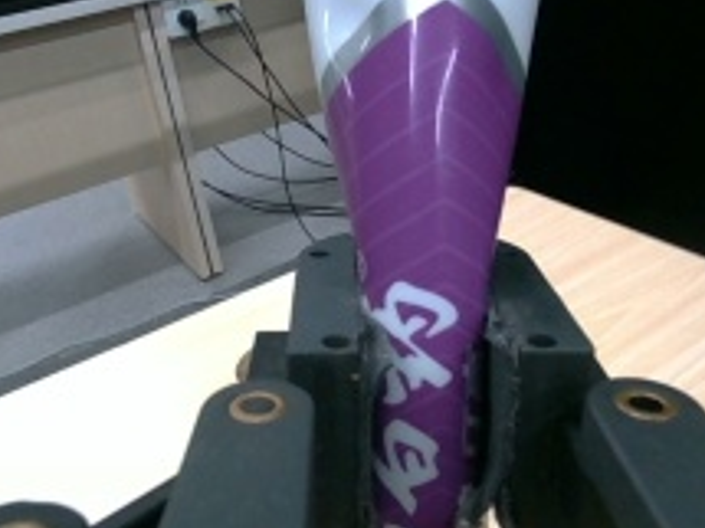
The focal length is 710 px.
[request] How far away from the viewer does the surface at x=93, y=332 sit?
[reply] 1.74 m.
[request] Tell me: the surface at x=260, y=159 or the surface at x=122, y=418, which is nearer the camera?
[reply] The surface at x=122, y=418.
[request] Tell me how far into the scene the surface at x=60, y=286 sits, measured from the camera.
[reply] 1.95 m.
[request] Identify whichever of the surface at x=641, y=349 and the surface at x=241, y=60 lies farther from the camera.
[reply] The surface at x=241, y=60.
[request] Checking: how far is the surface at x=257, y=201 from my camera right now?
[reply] 2.16 m.
